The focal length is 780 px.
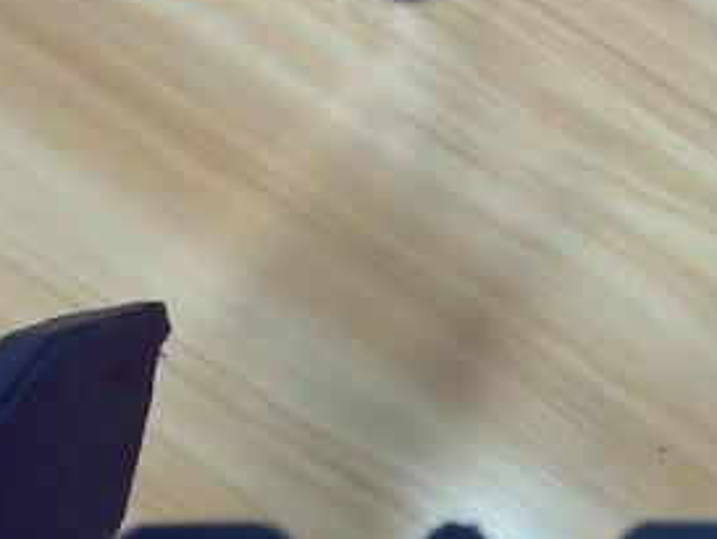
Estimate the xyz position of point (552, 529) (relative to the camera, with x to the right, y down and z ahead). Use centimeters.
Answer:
(8.1, 10.9, 31.2)

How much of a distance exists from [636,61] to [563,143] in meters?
0.055

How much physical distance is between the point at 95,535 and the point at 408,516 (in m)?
0.233

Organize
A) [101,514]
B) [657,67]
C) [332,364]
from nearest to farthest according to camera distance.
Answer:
[101,514] < [332,364] < [657,67]

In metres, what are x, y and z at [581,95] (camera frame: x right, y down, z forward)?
(0.104, -0.080, 0.362)

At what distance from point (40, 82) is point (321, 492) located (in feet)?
0.713

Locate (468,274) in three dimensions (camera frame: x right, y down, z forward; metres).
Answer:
(0.049, 0.002, 0.342)

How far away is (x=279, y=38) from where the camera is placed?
0.374 metres

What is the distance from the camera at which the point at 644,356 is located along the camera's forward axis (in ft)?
1.082

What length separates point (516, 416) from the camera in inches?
12.82

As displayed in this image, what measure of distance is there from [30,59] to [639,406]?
0.308 metres

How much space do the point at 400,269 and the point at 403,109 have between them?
75mm

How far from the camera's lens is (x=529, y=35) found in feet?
1.216

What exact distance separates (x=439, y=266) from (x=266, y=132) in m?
0.097

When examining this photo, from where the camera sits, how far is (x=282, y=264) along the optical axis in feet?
1.137

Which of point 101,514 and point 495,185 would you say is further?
point 495,185

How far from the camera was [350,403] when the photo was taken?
33.0 centimetres

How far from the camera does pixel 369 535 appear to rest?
315mm

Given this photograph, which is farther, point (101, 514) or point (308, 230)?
point (308, 230)

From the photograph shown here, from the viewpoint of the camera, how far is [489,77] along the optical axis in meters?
0.366

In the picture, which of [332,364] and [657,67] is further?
[657,67]

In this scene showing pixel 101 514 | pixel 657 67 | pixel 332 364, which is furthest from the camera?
pixel 657 67

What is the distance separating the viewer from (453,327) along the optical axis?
337 millimetres
